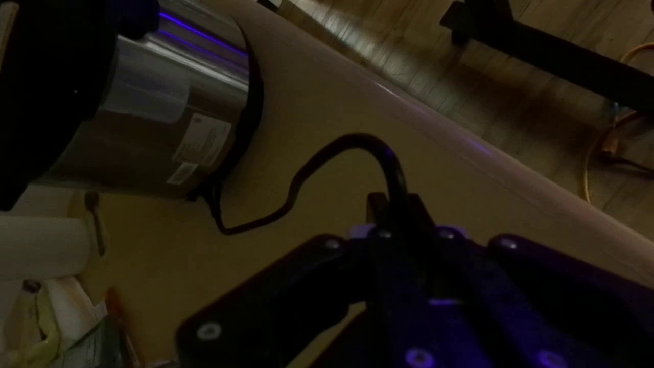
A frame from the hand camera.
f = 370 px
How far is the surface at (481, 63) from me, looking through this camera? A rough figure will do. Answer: From the viewpoint of this photo, the surface at (481, 63) is 114 cm away.
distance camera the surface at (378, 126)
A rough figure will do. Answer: Measured from the camera, the surface at (378, 126) is 41 cm away.
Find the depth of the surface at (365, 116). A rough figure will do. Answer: In camera coordinates, the surface at (365, 116) has a depth of 42 cm.
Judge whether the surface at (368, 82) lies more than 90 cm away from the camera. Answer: Nope
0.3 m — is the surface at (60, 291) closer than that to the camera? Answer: Nope
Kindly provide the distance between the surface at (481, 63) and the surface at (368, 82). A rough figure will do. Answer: The distance separating the surface at (481, 63) and the surface at (368, 82) is roughly 87 cm.
